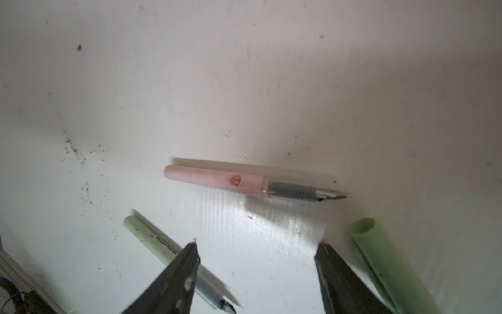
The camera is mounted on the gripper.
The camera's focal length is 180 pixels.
From the camera's view, to catch the green pen near (152, 239) before it topples sideways into the green cap near (380, 258), put the support on its left or right side? right
If you extend the line from the pink pen near (217, 179) through the green cap near (380, 258) beyond the green cap near (380, 258), does it keep heading left or right horizontally? right
After the wrist spins the camera 360 degrees about its viewing axis, where does the green pen near (152, 239) appear, right or left? left
